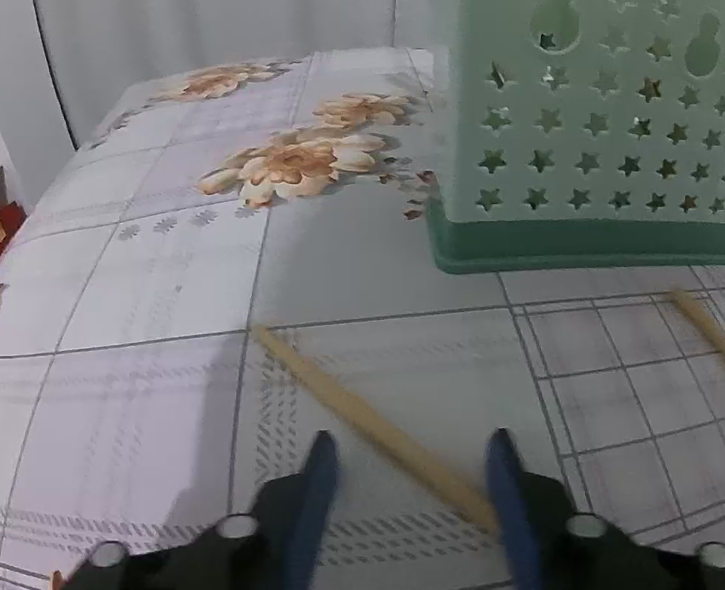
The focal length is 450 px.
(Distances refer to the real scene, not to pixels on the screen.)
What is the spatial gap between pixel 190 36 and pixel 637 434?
128.4 cm

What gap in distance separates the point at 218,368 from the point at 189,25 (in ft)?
3.904

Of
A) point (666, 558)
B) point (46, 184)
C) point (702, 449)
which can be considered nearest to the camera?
point (666, 558)

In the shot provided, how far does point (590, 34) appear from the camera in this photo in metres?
0.110

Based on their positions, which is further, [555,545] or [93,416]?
[93,416]

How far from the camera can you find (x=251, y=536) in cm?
7.7

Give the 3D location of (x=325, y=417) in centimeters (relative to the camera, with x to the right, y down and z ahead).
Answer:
(-1.2, 3.8, 13.8)

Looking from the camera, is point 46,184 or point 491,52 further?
point 46,184

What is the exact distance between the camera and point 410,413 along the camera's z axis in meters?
0.136

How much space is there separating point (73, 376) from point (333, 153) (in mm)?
188

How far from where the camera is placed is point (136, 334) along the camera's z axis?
173 mm

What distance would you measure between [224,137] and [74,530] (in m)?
0.269

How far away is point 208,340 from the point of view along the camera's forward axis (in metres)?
0.166

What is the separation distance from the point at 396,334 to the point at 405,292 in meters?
0.021

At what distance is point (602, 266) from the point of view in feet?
0.576

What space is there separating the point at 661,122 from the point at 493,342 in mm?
105

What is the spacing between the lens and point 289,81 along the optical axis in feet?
1.258

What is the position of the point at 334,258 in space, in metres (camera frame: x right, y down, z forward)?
(-0.012, -0.016, 0.193)

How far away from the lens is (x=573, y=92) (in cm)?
12.6

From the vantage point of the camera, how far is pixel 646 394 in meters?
0.130

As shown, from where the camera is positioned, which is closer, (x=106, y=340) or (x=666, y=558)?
(x=666, y=558)

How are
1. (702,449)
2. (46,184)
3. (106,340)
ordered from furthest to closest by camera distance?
1. (46,184)
2. (106,340)
3. (702,449)

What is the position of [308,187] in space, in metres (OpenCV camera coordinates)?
(-0.030, -0.058, 0.238)
